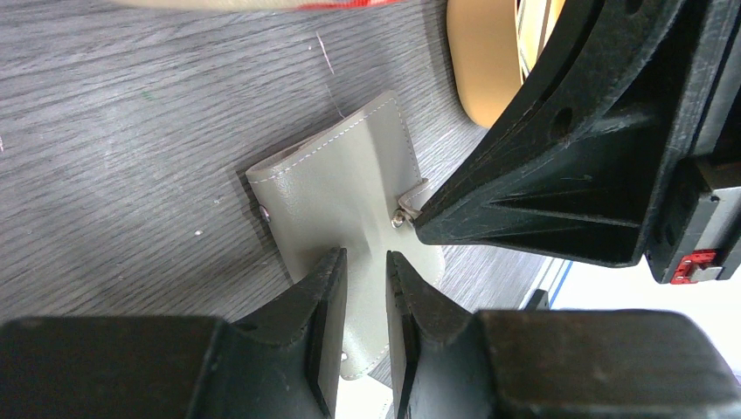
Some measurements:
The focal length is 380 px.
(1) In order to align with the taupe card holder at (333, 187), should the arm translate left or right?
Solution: Going by the photo, left.
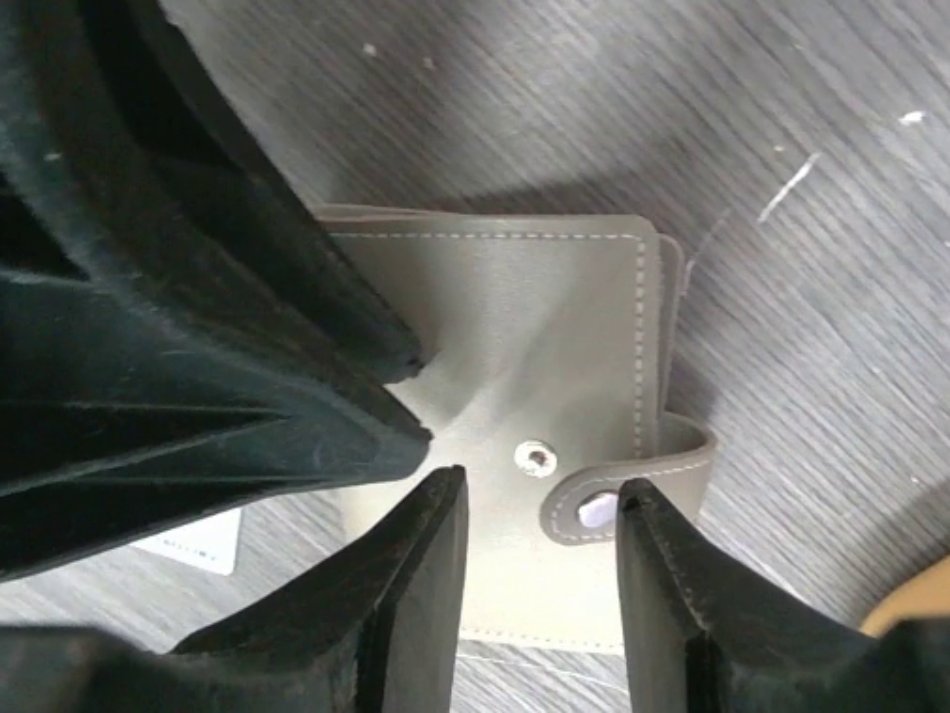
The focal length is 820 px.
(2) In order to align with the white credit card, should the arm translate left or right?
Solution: Going by the photo, left.
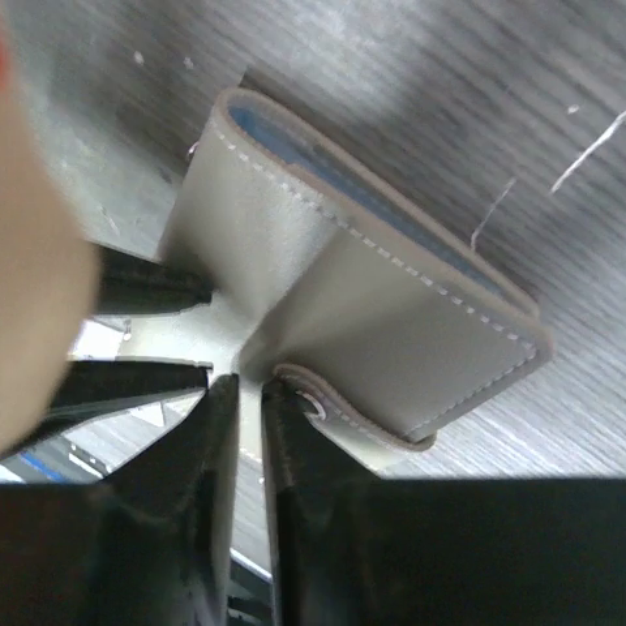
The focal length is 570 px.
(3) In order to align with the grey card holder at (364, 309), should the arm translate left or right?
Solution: Going by the photo, right.
